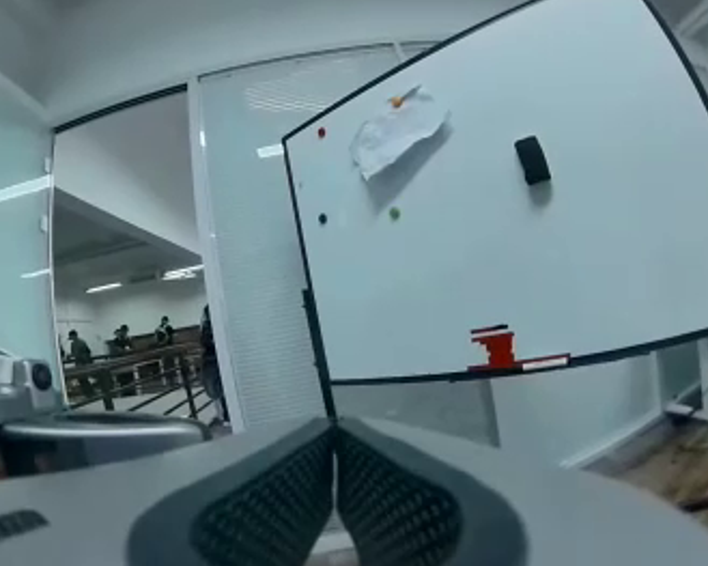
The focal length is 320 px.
1. What depth would a depth sensor at the camera report for point [248, 48]? No need to be exact. Don't use digits.
one hundred forty-four centimetres
2. What depth would a depth sensor at the camera report for point [371, 214]? No need to be exact. Don't use digits.
ninety-four centimetres
3. What depth would a depth sensor at the camera report for point [425, 22]? No need to be exact. Don't use digits.
one hundred fifty-six centimetres
4. What depth would a depth sensor at the camera report for point [302, 121]? No need to be exact. Don't use digits.
one hundred forty-three centimetres
5. What depth would a depth sensor at the camera report for point [304, 57]? No need to be exact. Don't use digits.
one hundred forty-eight centimetres
